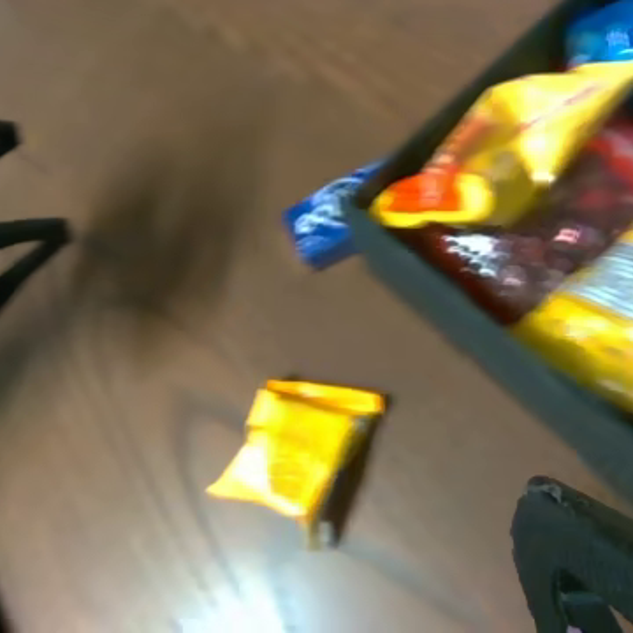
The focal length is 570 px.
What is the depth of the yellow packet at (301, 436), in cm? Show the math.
True size ≈ 6.8 cm
Edge pixels: (266, 505), (328, 385)
Apparent size = √((328 - 266)² + (505 - 385)²) = 135 px
Distance = focal length · true size / apparent size = 570 · 6.8 / 135 = 28.7 cm
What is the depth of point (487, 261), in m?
0.258
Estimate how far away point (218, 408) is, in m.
0.332
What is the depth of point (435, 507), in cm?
26.4
